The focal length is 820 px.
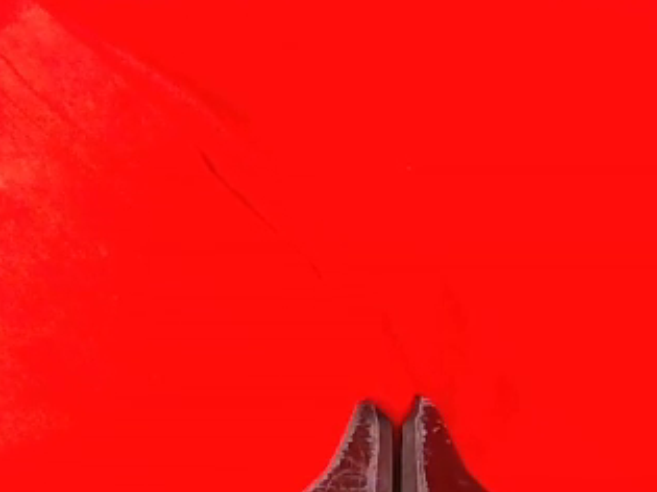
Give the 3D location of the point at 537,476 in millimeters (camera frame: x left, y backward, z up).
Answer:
(-46, -173, -51)

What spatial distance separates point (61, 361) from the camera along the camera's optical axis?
18.8 centimetres

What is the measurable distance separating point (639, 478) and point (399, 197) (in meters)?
0.082

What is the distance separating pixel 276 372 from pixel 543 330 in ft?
0.196

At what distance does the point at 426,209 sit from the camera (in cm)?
18.0

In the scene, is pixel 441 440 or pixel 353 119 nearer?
pixel 441 440

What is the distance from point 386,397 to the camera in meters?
0.178

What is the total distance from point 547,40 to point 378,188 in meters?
0.050

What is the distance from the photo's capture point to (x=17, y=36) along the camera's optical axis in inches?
7.69

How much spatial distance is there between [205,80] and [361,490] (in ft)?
0.381

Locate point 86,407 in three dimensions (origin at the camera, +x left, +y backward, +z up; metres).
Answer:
(0.054, -0.186, -0.036)

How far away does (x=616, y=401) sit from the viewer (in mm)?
172

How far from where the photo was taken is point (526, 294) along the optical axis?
0.578 ft

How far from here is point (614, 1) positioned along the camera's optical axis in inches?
7.05

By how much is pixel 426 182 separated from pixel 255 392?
6.0 cm

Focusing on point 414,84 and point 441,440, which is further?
point 414,84

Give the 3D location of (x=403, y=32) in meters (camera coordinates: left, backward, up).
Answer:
(-0.017, -0.184, 0.047)

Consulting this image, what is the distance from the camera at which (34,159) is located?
19.2 cm

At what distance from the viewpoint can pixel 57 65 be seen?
0.193 meters

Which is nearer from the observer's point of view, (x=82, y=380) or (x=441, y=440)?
(x=441, y=440)

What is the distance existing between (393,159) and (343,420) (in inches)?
2.31
